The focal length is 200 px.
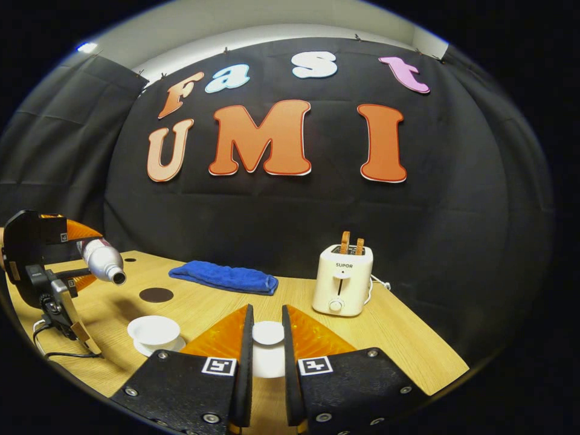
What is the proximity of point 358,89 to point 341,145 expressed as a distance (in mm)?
292

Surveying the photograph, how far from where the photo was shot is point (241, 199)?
0.646 metres

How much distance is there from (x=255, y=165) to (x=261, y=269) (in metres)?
0.418

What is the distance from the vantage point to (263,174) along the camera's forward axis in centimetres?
62.0

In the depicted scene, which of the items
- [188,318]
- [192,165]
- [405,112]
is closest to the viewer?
[188,318]

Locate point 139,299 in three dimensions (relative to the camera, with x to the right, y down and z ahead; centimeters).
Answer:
(-38.0, 24.3, 33.7)

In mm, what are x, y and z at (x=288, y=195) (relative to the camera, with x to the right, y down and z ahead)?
(-4, -79, 609)

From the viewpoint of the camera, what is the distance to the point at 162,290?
1.402 ft

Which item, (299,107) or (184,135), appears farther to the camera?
(184,135)

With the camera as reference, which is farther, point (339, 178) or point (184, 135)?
point (184, 135)

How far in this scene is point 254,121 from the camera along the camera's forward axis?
61.0 cm

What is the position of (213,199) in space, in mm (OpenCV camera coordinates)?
(-279, -76, 665)

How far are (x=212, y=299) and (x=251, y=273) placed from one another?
0.195m

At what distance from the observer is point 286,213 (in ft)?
2.028

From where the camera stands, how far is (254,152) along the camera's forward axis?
2.026 feet

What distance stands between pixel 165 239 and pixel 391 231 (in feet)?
2.869

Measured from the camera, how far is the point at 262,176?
0.622 metres

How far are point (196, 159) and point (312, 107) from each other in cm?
49.7

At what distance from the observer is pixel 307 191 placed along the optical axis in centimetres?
59.2

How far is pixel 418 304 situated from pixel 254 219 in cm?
71.5

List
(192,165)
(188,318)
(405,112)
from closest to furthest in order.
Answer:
1. (188,318)
2. (405,112)
3. (192,165)

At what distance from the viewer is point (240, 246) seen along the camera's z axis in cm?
66.5
